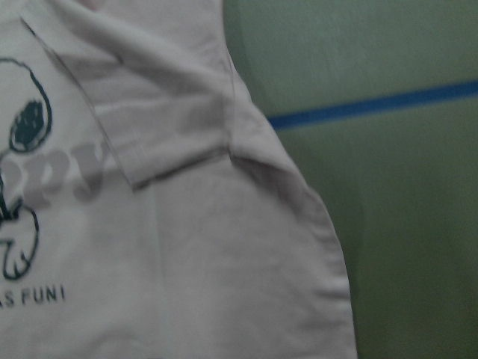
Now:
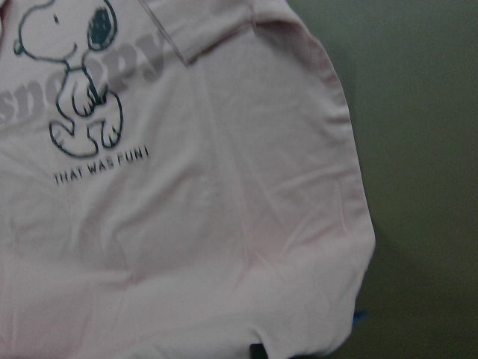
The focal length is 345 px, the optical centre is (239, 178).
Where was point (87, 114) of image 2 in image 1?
out of view
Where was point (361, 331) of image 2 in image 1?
out of view
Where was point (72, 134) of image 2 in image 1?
out of view
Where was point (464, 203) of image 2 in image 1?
out of view
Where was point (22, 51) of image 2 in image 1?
out of view
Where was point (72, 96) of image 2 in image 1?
out of view
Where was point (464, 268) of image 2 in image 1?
out of view
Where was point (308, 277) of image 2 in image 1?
out of view
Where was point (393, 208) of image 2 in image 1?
out of view
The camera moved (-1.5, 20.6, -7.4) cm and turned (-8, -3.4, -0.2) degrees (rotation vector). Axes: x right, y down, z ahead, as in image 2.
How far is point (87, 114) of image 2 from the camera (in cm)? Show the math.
In image 1: out of view, so can't triangulate
Depth by eye: about 34.1 cm
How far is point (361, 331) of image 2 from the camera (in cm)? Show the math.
In image 1: out of view, so can't triangulate
Depth by eye: about 29.6 cm
